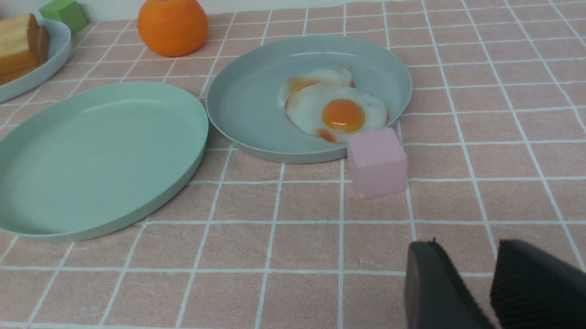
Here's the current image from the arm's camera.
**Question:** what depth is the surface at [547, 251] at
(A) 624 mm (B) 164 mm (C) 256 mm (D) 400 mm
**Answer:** (C)

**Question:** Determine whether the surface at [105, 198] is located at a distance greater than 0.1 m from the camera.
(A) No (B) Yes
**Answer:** (B)

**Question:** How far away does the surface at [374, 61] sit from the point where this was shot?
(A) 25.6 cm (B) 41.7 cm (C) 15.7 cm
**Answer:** (B)

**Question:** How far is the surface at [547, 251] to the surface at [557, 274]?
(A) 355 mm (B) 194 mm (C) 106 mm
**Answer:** (B)

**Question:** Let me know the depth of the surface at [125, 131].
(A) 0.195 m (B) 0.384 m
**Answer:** (B)

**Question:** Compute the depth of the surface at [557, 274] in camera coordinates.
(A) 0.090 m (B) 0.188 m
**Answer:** (A)

